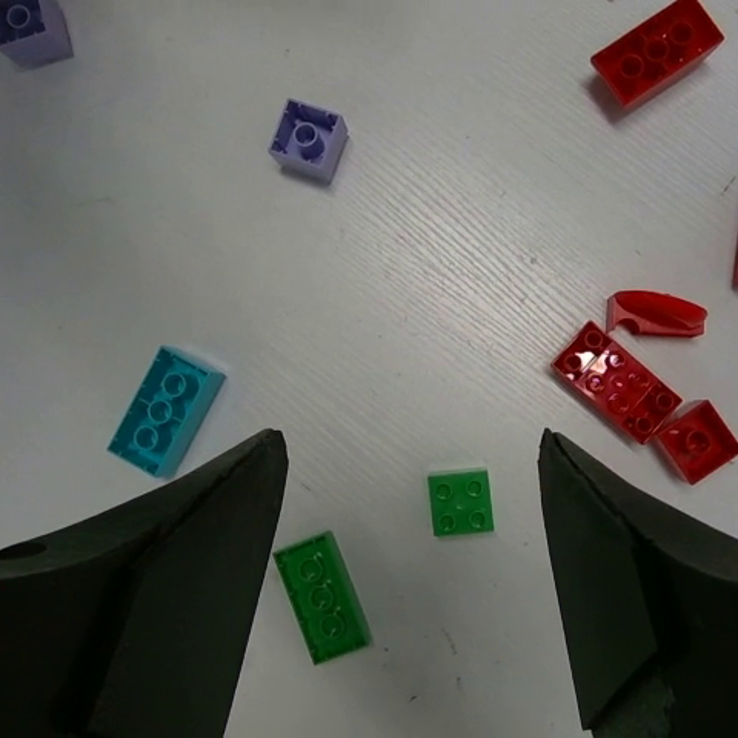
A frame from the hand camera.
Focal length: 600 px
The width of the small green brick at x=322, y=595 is 0.035 m.
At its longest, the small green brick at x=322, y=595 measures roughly 0.063 m.
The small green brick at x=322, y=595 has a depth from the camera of 0.324 m.
